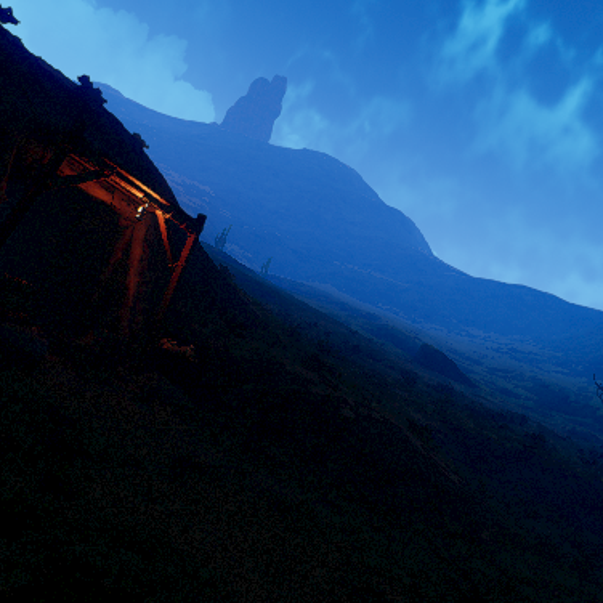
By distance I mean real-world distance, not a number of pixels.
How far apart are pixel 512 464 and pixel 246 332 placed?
1355 centimetres

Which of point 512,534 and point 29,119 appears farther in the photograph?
point 512,534

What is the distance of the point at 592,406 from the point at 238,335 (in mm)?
60110

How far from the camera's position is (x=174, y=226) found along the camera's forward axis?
60.4 feet

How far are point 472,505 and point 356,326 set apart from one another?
5221cm

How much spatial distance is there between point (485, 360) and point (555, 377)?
9519 mm

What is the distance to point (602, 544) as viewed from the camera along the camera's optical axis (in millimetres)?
21821

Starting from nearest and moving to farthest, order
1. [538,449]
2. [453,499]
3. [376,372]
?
[453,499] < [538,449] < [376,372]

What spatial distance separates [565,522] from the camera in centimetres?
2228

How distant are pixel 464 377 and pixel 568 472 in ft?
109

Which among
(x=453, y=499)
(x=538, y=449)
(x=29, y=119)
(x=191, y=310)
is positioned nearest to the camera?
(x=29, y=119)

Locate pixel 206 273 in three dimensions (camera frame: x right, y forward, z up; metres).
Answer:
(-3.72, 19.43, 1.15)

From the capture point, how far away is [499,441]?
25.6m

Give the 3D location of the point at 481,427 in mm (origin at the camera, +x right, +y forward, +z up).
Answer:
(8432, 26424, -5738)

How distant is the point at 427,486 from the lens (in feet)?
47.1

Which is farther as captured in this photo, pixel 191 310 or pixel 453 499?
pixel 191 310

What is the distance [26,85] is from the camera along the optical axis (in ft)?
45.0

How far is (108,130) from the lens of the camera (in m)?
16.9

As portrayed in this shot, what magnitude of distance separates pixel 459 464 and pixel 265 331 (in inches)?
363

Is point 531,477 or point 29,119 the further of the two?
point 531,477

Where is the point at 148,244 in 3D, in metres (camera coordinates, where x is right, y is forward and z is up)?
(-4.97, 16.05, 1.87)

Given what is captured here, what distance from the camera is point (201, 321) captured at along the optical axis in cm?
1700

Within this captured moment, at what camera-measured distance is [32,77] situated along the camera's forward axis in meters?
14.3
